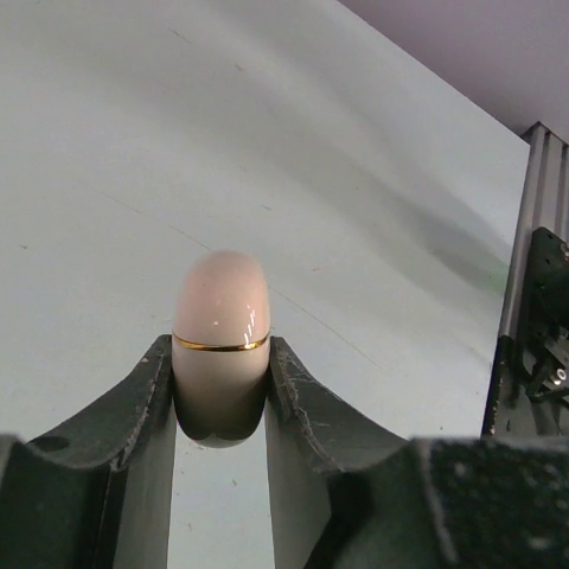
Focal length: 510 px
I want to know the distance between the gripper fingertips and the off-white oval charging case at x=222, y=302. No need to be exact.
4 centimeters.
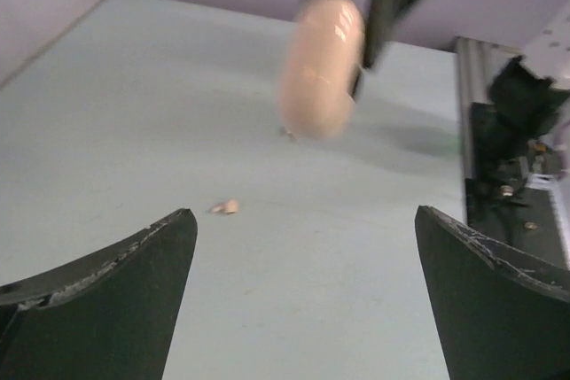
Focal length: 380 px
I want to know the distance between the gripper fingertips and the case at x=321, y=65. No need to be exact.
6 centimeters.
